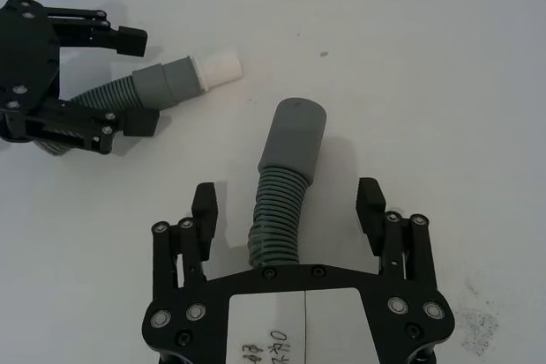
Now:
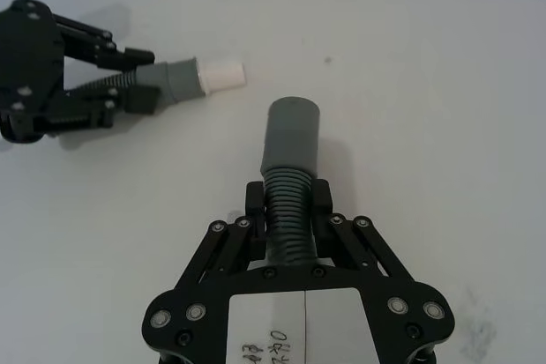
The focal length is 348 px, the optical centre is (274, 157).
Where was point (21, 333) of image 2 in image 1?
[21, 331]
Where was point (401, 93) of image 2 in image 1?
[400, 87]
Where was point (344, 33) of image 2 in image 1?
[342, 27]
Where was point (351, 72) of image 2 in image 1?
[350, 67]
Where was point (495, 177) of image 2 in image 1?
[495, 170]
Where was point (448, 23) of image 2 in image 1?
[447, 16]
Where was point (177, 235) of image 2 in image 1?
hidden
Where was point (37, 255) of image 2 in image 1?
[36, 253]
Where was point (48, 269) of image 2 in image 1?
[47, 267]
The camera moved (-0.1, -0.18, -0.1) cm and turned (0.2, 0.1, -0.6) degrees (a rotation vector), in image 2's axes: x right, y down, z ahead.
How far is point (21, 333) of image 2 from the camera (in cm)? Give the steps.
Same point in image 1: (21, 331)
Lens distortion: small
With the camera's turn undone = (21, 331) rotated by (-0.2, -0.1, 0.6) degrees = (18, 330)
Parallax in x = 18 - 21 = -3 px, too small to triangulate
Estimated depth ~ 15.7 cm
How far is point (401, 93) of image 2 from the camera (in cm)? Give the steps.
Same point in image 1: (400, 87)
Lens distortion: small
With the camera's turn undone = (400, 87) rotated by (-0.2, -0.1, 0.6) degrees = (400, 90)
Parallax in y = 90 - 93 = -3 px, too small to triangulate
Estimated depth ~ 19.4 cm
